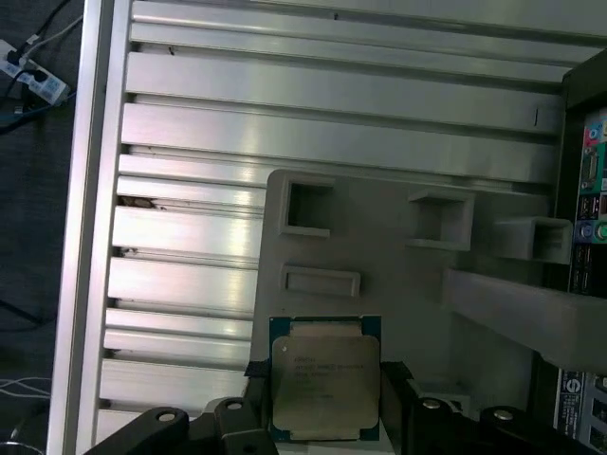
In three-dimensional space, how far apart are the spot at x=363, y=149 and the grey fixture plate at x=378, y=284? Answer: About 10.4 cm.
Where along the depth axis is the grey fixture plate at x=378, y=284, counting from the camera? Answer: About 28.2 cm.
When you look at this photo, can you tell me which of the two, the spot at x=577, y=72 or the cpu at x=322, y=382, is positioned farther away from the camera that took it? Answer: The spot at x=577, y=72.
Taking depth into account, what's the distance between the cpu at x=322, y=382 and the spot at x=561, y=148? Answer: About 25.5 cm.
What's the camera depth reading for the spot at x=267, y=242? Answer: About 28.0 cm.
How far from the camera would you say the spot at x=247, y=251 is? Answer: About 28.6 cm.
